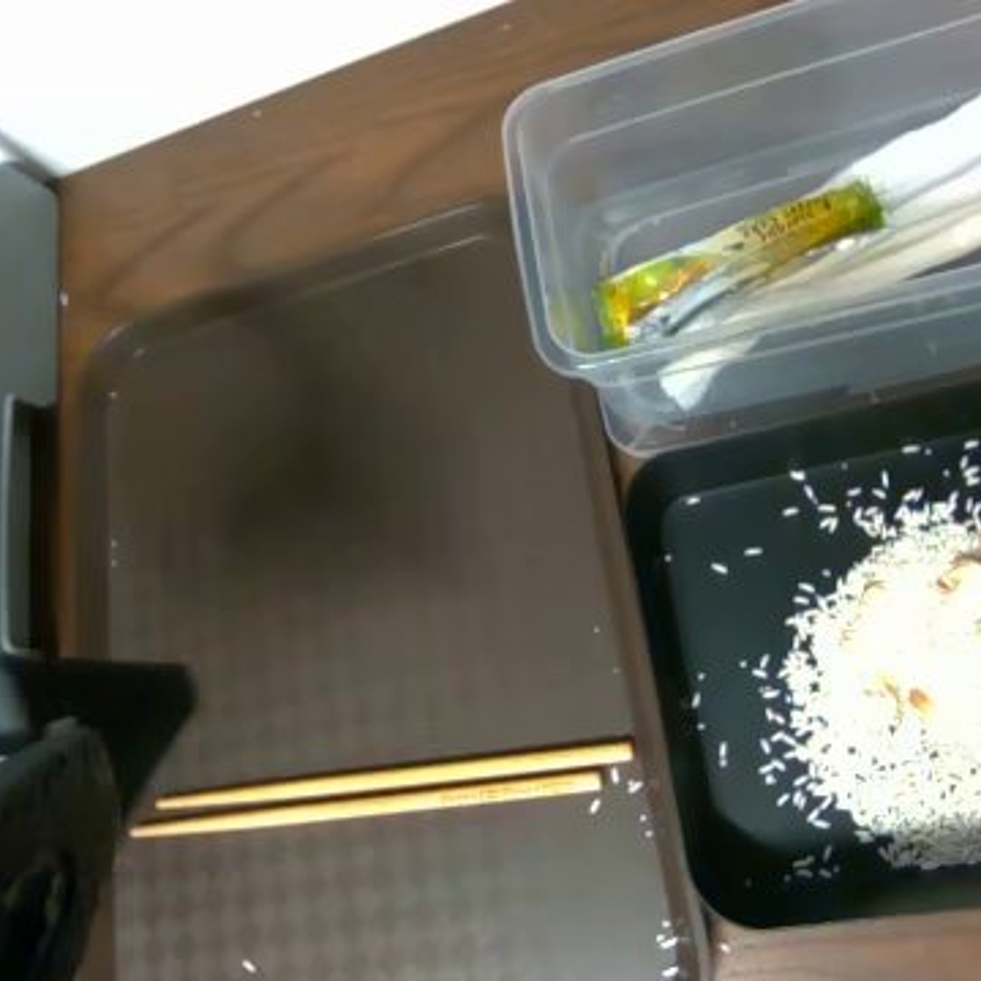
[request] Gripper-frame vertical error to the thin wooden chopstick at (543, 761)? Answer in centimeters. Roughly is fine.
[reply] down: 20 centimeters
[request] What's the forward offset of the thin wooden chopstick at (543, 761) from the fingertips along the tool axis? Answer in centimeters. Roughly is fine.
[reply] ~23 centimeters
